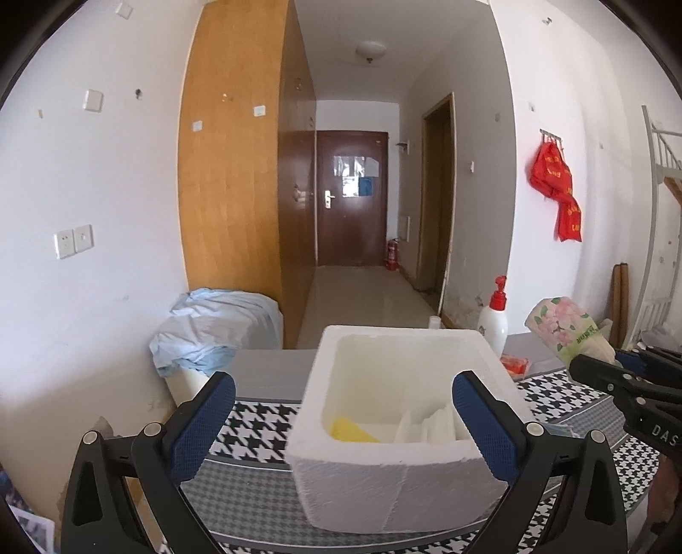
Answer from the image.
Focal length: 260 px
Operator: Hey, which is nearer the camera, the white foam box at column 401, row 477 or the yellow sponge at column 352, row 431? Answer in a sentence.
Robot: Comparing the white foam box at column 401, row 477 with the yellow sponge at column 352, row 431, the nearer to the camera is the white foam box.
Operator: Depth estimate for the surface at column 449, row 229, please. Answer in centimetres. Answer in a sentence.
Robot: In this image, the depth of the surface at column 449, row 229 is roughly 208 centimeters.
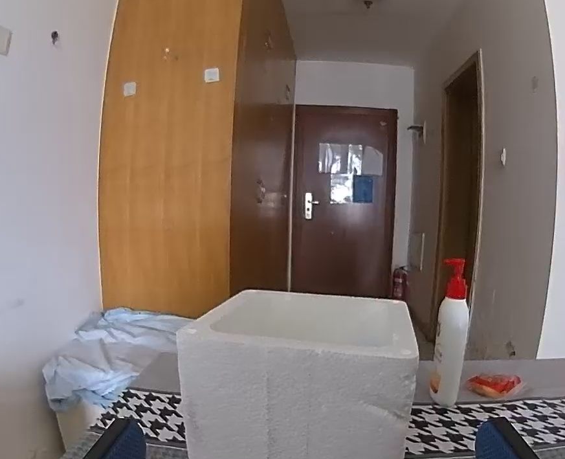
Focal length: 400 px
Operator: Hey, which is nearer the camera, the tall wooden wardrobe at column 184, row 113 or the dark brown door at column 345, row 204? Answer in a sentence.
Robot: Comparing the tall wooden wardrobe at column 184, row 113 with the dark brown door at column 345, row 204, the nearer to the camera is the tall wooden wardrobe.
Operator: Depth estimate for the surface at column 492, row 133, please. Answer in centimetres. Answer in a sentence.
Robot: In this image, the depth of the surface at column 492, row 133 is roughly 192 centimeters.
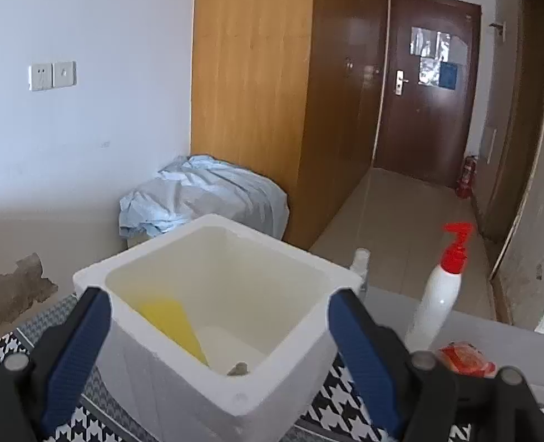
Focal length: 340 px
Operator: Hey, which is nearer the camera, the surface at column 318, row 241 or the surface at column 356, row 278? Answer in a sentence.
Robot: Comparing the surface at column 318, row 241 with the surface at column 356, row 278, the nearer to the camera is the surface at column 356, row 278.
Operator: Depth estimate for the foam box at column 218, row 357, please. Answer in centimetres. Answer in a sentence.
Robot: In this image, the depth of the foam box at column 218, row 357 is roughly 37 centimeters.
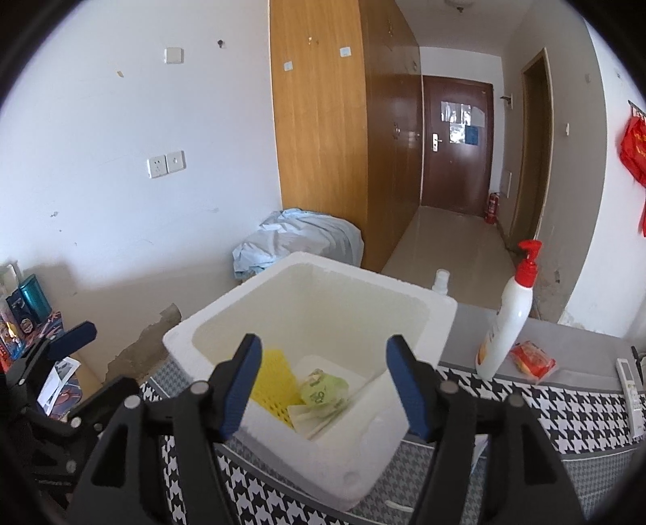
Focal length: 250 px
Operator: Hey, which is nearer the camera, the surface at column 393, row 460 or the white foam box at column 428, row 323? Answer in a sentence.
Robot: Comparing the surface at column 393, row 460 with the white foam box at column 428, row 323, the nearer to the camera is the white foam box at column 428, row 323.
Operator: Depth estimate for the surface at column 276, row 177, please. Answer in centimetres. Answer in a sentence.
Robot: In this image, the depth of the surface at column 276, row 177 is roughly 147 centimeters.
